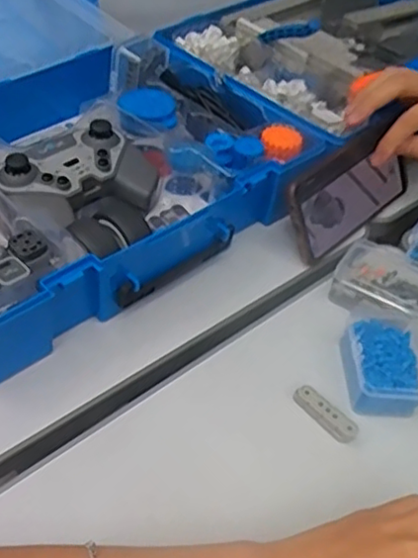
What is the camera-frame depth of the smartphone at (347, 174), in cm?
55.1
